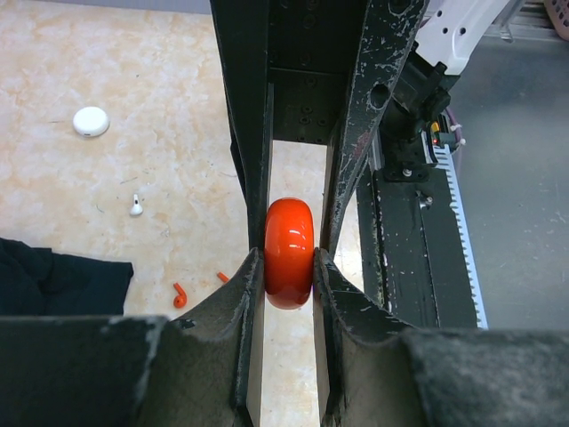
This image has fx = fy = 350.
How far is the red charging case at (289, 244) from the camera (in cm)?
14.4
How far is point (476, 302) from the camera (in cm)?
45.7
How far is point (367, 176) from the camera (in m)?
0.53
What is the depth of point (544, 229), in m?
0.51
